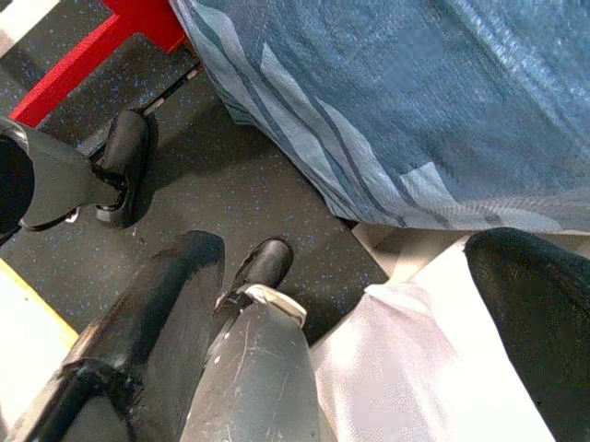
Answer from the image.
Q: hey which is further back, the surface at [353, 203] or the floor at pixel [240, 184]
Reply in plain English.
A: In this photo, of the surface at [353, 203] and the floor at pixel [240, 184], the more distant one is the floor at pixel [240, 184].
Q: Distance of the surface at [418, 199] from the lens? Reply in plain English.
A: The estimated depth of the surface at [418, 199] from the camera is 0.263 meters.
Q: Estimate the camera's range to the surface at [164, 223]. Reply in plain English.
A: The estimated depth of the surface at [164, 223] from the camera is 0.644 meters.
